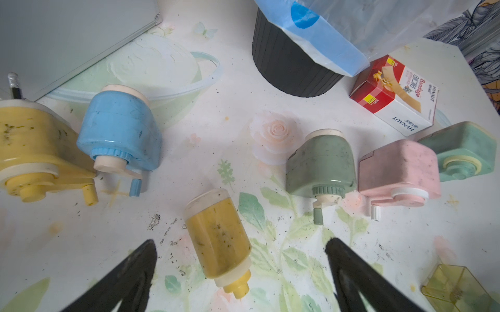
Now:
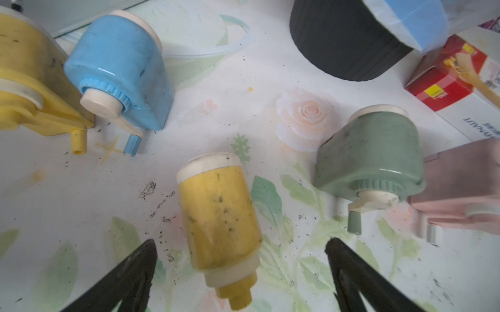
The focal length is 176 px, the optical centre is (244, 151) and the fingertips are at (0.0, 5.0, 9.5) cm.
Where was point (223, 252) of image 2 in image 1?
[226, 262]
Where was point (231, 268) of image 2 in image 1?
[232, 270]
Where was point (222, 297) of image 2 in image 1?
[228, 292]
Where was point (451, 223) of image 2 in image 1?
[384, 203]
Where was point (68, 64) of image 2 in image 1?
[81, 141]
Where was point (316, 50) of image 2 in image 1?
[276, 76]
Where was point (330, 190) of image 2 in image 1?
[299, 194]
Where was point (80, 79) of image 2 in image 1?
[91, 150]
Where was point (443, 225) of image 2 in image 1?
[380, 205]
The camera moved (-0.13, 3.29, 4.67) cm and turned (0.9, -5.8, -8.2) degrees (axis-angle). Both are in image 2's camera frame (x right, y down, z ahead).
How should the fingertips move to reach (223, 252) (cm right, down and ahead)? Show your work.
Same point in image 1: (226, 262)
Lens distortion: small, but non-square pixels can throw off triangulation
Depth ≈ 9.4 cm
Right of the camera ≈ -1.1 cm
Down from the camera ≈ 5.1 cm
Offset = (right, down, depth) - fingertips = (-1.1, 5.1, 9.4) - (0.0, 5.0, 9.5) = (-1.1, 0.1, -0.1) cm
Between the fingers? yes
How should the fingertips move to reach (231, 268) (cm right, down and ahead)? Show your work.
Same point in image 1: (232, 270)
Lens distortion: small
Without the rotation = (232, 270) rotated by (-0.9, 5.8, 8.2) degrees = (233, 272)
Parallax in y = 272 - 268 = 4 px, too small to triangulate
Depth ≈ 9.4 cm
Right of the camera ≈ -0.7 cm
Down from the camera ≈ 5.9 cm
Offset = (right, down, depth) - fingertips = (-0.7, 5.9, 9.4) - (0.0, 5.0, 9.5) = (-0.7, 0.9, -0.1) cm
Between the fingers? yes
